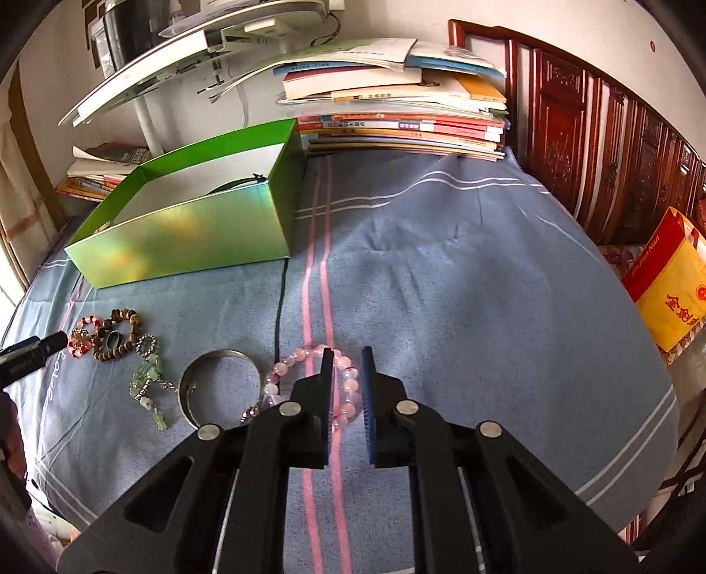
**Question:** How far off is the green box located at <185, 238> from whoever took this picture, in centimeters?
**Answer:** Somewhere near 19.5 cm.

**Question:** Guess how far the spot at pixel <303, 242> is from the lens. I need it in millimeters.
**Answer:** Roughly 239 mm from the viewpoint.

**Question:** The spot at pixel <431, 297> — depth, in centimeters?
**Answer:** 18.5 cm.

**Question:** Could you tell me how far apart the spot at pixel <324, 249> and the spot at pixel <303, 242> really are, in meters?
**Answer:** Estimated: 0.023 m.

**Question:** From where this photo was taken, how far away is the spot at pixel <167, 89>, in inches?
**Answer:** Close to 15.3 in.

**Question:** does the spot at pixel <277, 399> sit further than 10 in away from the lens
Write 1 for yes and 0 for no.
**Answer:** 0

